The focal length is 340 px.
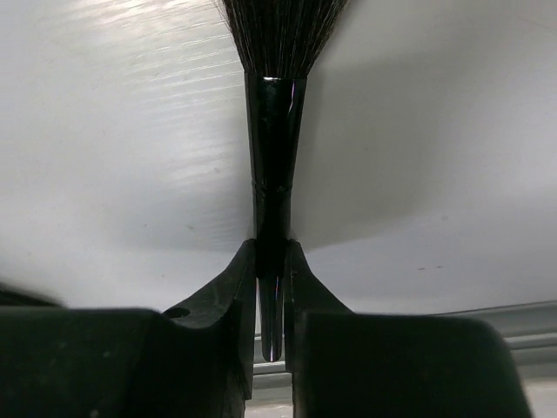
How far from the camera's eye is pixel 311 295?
87 mm

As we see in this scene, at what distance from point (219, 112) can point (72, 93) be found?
49 mm

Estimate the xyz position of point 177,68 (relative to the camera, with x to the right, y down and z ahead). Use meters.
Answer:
(-0.034, -0.044, 0.107)

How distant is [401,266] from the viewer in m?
0.150

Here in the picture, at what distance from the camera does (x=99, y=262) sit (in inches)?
6.16

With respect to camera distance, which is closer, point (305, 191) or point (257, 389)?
point (305, 191)

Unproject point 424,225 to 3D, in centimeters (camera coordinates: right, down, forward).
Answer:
(5.6, 0.8, 13.8)

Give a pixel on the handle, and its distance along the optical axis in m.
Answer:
(272, 196), 0.120 m

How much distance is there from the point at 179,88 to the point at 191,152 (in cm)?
2.3

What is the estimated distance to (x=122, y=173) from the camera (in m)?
0.129

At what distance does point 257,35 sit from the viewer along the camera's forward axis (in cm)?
9.3

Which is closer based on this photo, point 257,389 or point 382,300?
point 382,300

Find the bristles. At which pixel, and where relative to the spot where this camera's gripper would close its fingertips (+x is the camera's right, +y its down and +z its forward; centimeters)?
(280,30), offset (0.4, -6.7, -5.7)

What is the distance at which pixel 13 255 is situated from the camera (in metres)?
0.156

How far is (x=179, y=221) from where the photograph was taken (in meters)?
0.141

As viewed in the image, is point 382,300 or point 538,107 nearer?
point 538,107

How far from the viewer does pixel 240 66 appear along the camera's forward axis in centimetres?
10.6

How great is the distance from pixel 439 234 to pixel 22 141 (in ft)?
0.540

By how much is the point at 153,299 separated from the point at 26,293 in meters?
0.065
